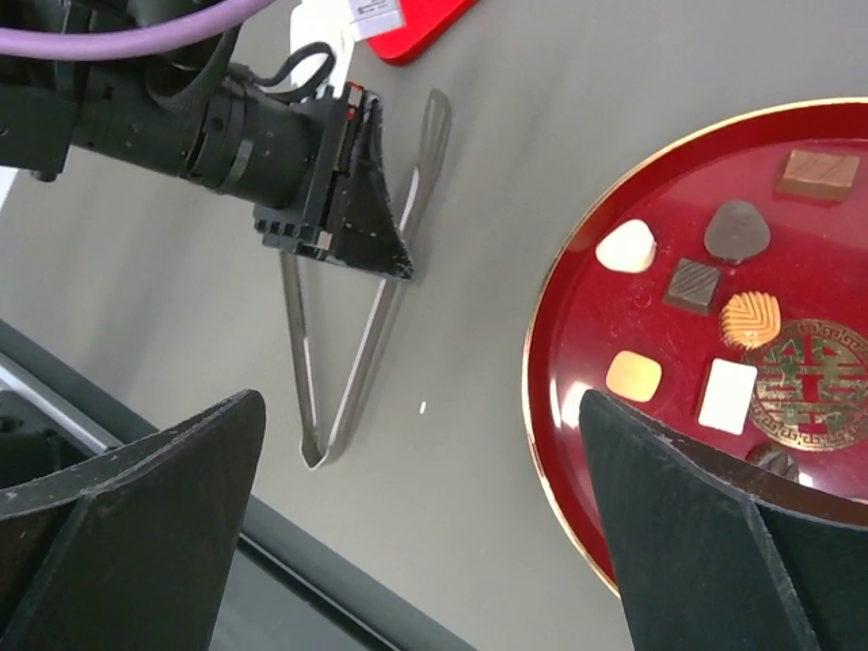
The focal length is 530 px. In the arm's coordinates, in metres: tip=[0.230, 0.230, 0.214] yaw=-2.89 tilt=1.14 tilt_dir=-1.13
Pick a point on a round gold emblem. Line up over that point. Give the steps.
Round gold emblem: pixel (809, 403)
Where the gripper would land: (532, 429)
Error right in the picture: about 0.146 m
Error up in the picture: about 0.013 m
Picture right, in the arm's axes = (cos(yaw), sin(yaw)) = (cos(-2.89), sin(-2.89)) = (-0.969, -0.249)
Picture up, in the arm's axes = (-sin(yaw), cos(yaw)) = (0.249, -0.969)
Move = error right * picture right + error up * picture up = 0.146 * (-0.969, -0.249) + 0.013 * (0.249, -0.969) = (-0.138, -0.049) m
Target = tip + move = (0.230, 0.230) + (-0.138, -0.049) = (0.092, 0.181) m
Distance to move = sqrt((-0.138)^2 + (-0.049)^2) = 0.146 m
Lined up to begin with (within 0.02 m)? 0.146 >= 0.02, so no
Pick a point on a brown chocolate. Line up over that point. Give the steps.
Brown chocolate: pixel (815, 175)
Where the gripper would land: (532, 429)
Error right in the picture: about 0.160 m
Error up in the picture: about 0.135 m
Picture right, in the arm's axes = (cos(yaw), sin(yaw)) = (cos(-2.89), sin(-2.89)) = (-0.969, -0.249)
Picture up, in the arm's axes = (-sin(yaw), cos(yaw)) = (0.249, -0.969)
Move = error right * picture right + error up * picture up = 0.160 * (-0.969, -0.249) + 0.135 * (0.249, -0.969) = (-0.121, -0.171) m
Target = tip + move = (0.230, 0.230) + (-0.121, -0.171) = (0.109, 0.059) m
Distance to move = sqrt((-0.121)^2 + (-0.171)^2) = 0.209 m
Lined up to begin with (within 0.02 m)? 0.209 >= 0.02, so no
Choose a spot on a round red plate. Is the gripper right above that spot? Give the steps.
Round red plate: pixel (598, 312)
Where the gripper would land: (532, 429)
Error right in the picture: about 0.040 m
Error up in the picture: about 0.072 m
Picture right, in the arm's axes = (cos(yaw), sin(yaw)) = (cos(-2.89), sin(-2.89)) = (-0.969, -0.249)
Picture up, in the arm's axes = (-sin(yaw), cos(yaw)) = (0.249, -0.969)
Move = error right * picture right + error up * picture up = 0.040 * (-0.969, -0.249) + 0.072 * (0.249, -0.969) = (-0.021, -0.080) m
Target = tip + move = (0.230, 0.230) + (-0.021, -0.080) = (0.209, 0.150) m
Distance to move = sqrt((-0.021)^2 + (-0.080)^2) = 0.083 m
Lined up (within 0.02 m)? 0.083 >= 0.02, so no
